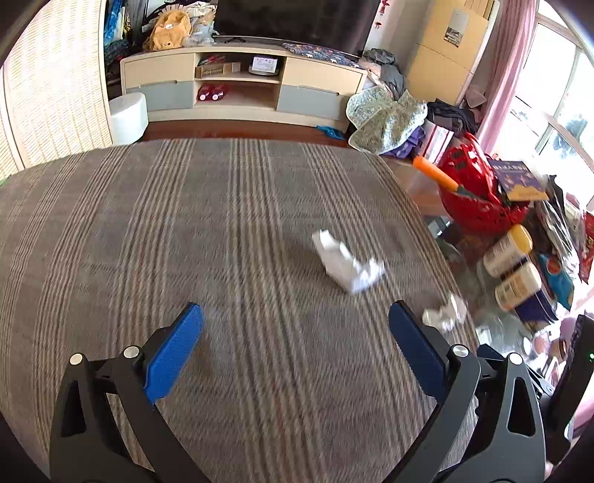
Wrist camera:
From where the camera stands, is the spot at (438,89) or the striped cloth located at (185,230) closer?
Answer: The striped cloth located at (185,230), it seems.
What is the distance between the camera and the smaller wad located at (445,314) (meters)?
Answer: The smaller wad located at (445,314) sits about 0.207 meters away.
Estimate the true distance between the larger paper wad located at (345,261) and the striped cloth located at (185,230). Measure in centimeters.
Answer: Approximately 17.1 centimeters.
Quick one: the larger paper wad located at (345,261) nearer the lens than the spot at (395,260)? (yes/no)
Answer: yes
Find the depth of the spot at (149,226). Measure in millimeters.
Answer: Roughly 220 millimeters from the viewpoint.
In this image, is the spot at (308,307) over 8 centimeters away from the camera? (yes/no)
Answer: yes
